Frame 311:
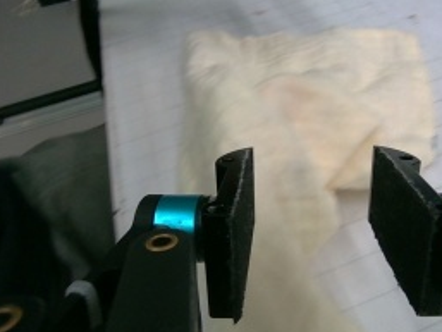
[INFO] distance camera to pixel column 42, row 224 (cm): 32.9
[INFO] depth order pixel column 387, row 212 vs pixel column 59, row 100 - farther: pixel column 59, row 100
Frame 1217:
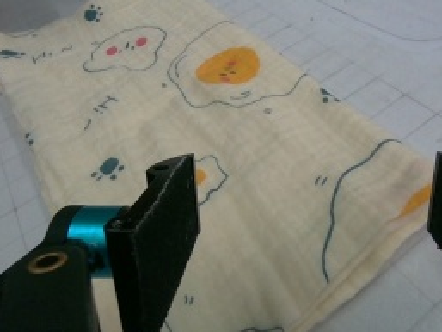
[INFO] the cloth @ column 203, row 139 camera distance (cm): 19.3
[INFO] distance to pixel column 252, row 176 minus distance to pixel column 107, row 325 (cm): 3.5
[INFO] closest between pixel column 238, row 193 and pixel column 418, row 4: pixel column 238, row 193
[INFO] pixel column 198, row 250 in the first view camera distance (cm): 7.8
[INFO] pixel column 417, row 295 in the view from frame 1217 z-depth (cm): 12.2
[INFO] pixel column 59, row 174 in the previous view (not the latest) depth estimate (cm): 35.6
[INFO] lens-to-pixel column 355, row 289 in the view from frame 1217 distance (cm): 12.9
